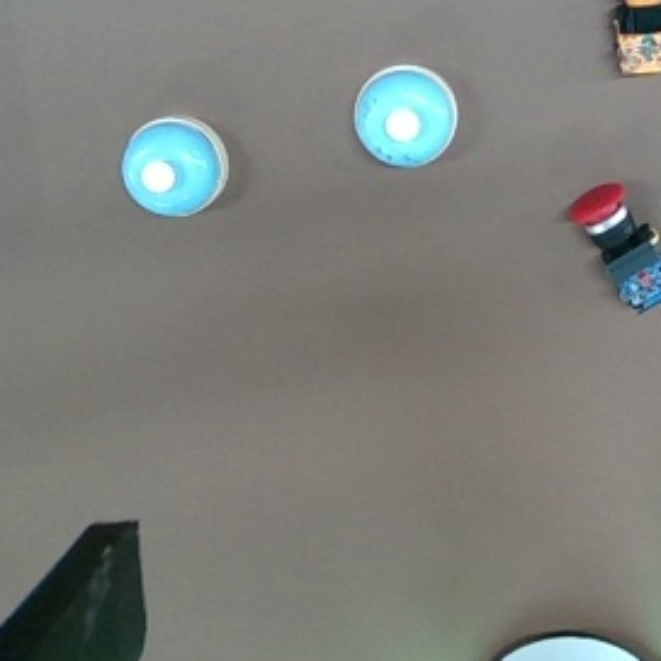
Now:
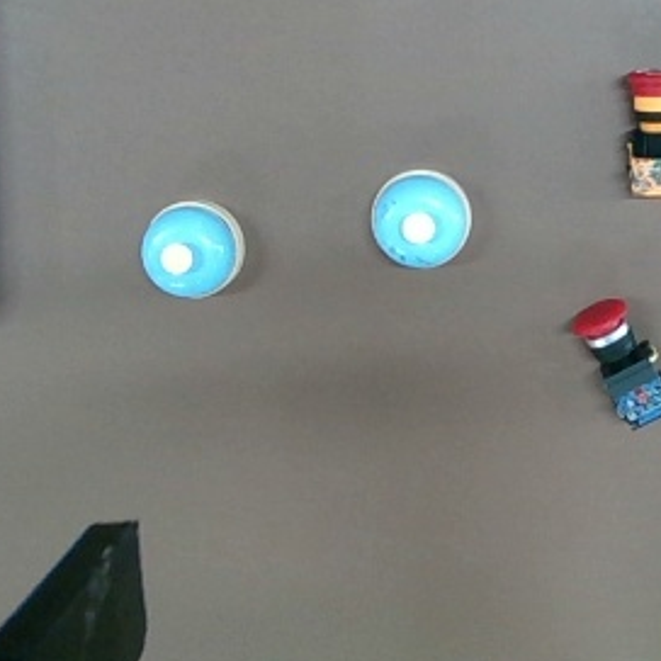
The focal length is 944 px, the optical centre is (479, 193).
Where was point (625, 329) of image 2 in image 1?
[624, 213]
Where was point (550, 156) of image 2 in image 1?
[534, 40]
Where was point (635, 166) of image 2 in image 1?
[623, 43]
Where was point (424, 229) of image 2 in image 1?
[408, 126]
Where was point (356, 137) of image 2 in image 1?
[330, 36]
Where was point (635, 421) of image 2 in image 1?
[640, 305]
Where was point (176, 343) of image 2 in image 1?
[168, 263]
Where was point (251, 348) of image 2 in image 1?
[245, 262]
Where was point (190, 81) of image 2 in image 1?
out of view
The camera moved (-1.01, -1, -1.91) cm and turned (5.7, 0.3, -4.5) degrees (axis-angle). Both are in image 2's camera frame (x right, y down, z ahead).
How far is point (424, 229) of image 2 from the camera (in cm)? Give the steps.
Match in image 1: (408, 126)
Lens distortion: small
With the camera's turn undone = (408, 126) rotated by (-5.7, -0.3, 4.5) degrees = (405, 214)
Parallax in x = 405 - 424 = -19 px
Pixels from centre = 405 - 479 = -74 px
Depth = (focal length × move right - pixels from centre × move ahead) / parallax = (944 × (-1.01) - (-74) × (-1.91)) / (-19) = (-953.44 - 141.34) / (-19) = -1094.78 / (-19) = 57.6 cm
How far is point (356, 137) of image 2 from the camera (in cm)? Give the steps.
Match in image 1: (330, 36)
Lens distortion: small
With the camera's turn undone = (330, 36) rotated by (-5.7, -0.3, 4.5) degrees = (336, 120)
Parallax in x = 336 - 356 = -20 px
Pixels from centre = 336 - 479 = -143 px
Depth = (focal length × move right - pixels from centre × move ahead) / parallax = (944 × (-1.01) - (-143) × (-1.91)) / (-20) = (-953.44 - 273.13) / (-20) = -1226.57 / (-20) = 61.3 cm
